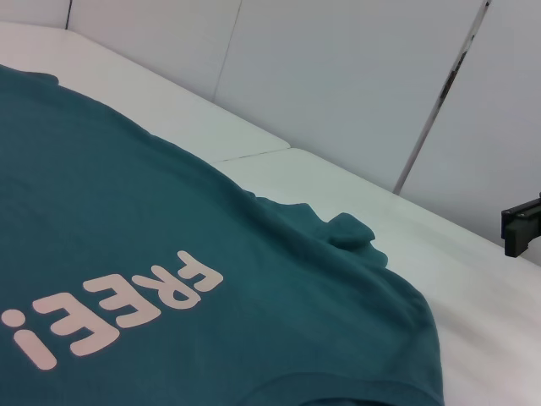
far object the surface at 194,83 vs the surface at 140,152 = surface at 194,83
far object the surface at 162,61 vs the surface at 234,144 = surface at 162,61
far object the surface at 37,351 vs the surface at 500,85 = surface at 500,85
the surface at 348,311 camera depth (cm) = 45
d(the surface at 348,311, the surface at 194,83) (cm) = 68
